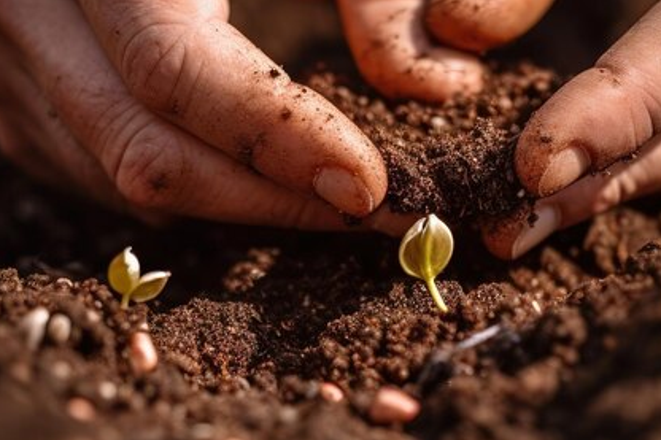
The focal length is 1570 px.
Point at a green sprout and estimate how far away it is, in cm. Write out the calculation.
Location: (428, 253)
Opposite edges: (425, 218), (439, 310)
Size in pixels = sqrt((439 - 425)**2 + (310 - 218)**2) = 93 px
Physical size ~ 1.6 cm
Depth = focal length * physical size / size in pixels = 1570 * 1.6 / 93 = 27.0 cm
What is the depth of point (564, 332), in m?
0.25
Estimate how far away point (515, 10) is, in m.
0.30
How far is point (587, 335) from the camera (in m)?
0.25
